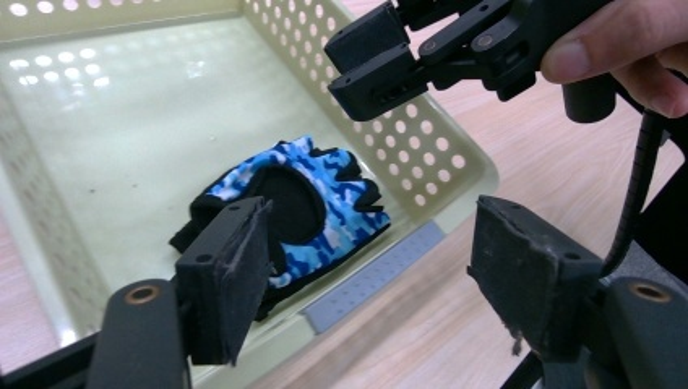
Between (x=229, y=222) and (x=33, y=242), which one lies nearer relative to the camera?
(x=229, y=222)

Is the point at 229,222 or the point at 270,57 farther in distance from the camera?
the point at 270,57

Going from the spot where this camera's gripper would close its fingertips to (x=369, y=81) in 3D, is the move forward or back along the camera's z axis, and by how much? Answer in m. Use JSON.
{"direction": "forward", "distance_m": 0.035}

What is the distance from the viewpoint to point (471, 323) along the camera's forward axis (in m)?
0.244

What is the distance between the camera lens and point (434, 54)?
0.138 meters

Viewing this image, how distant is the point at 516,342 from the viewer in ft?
0.812

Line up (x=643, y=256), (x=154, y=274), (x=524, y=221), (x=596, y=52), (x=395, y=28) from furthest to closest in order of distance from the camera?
1. (x=643, y=256)
2. (x=154, y=274)
3. (x=395, y=28)
4. (x=596, y=52)
5. (x=524, y=221)

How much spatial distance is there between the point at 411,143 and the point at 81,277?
0.196 meters

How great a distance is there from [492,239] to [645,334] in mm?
37

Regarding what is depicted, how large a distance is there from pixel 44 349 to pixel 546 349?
209 millimetres

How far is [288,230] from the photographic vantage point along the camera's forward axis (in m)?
0.210

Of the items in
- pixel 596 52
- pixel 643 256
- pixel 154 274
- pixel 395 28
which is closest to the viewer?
pixel 596 52

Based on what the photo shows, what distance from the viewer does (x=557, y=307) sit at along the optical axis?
6.7 centimetres

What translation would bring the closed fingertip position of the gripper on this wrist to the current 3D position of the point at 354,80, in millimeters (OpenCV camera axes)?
(-5, -56, 35)

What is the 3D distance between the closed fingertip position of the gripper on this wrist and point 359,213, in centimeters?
12.1

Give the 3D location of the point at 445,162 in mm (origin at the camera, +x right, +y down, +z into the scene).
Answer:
(65, -21, 227)

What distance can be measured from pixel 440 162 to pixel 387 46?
87 millimetres

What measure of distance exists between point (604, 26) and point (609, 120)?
40.8 centimetres

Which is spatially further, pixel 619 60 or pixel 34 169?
pixel 34 169

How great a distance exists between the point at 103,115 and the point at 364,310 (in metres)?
0.215

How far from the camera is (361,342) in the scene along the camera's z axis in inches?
8.36

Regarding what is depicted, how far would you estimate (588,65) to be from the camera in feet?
0.454

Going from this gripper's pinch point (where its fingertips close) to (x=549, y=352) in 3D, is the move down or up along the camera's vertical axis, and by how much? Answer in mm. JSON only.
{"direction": "down", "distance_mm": 24}

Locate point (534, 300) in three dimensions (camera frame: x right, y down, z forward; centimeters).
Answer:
(3.9, 2.2, 7.2)

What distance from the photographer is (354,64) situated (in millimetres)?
178

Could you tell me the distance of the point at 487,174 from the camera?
0.200m

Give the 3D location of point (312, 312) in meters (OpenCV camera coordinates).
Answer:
(-0.012, 0.044, 0.131)
